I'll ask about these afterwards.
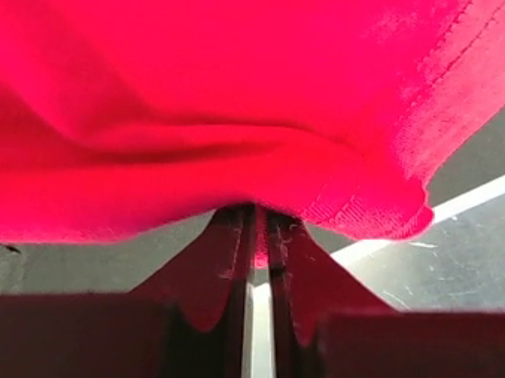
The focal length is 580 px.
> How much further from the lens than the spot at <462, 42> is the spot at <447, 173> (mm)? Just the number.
34
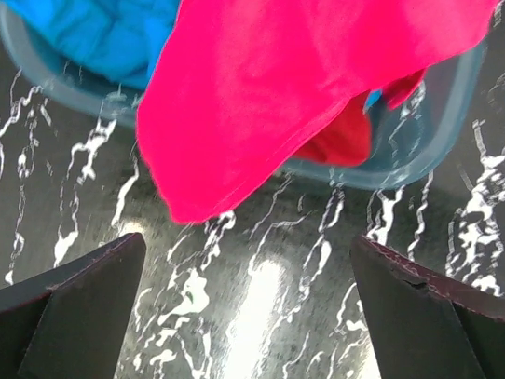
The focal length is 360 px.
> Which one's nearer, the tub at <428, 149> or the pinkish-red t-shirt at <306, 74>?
pinkish-red t-shirt
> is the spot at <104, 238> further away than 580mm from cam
No
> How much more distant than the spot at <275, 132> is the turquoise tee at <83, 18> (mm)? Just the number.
62
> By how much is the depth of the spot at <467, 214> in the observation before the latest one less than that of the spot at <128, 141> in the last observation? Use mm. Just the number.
166
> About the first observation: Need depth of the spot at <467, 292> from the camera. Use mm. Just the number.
194
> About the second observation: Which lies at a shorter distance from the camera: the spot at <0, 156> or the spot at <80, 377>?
spot at <80, 377>
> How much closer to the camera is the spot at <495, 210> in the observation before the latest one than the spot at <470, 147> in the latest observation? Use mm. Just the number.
214
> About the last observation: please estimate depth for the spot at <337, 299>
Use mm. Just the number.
354
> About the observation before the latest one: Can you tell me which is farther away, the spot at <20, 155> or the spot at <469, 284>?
spot at <469, 284>
